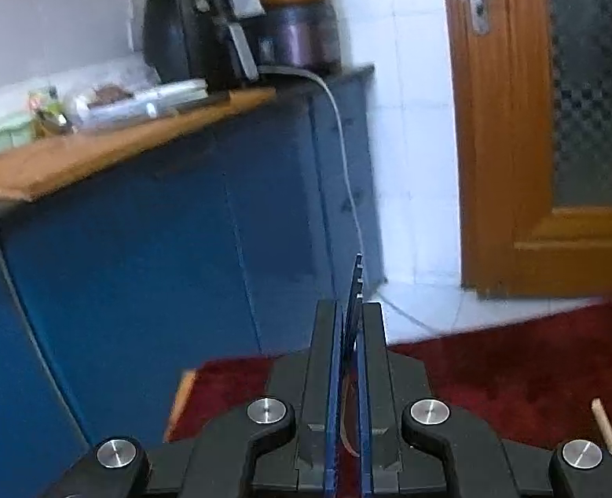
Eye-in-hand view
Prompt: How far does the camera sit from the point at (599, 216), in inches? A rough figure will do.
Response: 51 in.

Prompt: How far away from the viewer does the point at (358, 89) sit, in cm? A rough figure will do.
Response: 145 cm.

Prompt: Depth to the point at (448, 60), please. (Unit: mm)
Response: 1345 mm.

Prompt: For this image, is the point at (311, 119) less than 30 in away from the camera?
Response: No.

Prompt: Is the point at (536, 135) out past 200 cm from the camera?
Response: No.

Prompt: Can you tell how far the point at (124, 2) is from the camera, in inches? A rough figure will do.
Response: 47 in.

